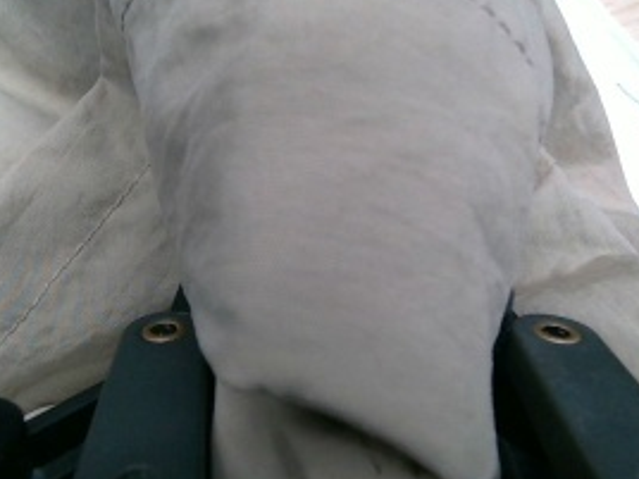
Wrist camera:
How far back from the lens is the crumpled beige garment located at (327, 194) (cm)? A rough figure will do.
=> 7 cm
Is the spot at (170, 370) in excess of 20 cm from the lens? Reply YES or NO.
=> NO
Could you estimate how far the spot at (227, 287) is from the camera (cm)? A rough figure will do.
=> 7 cm
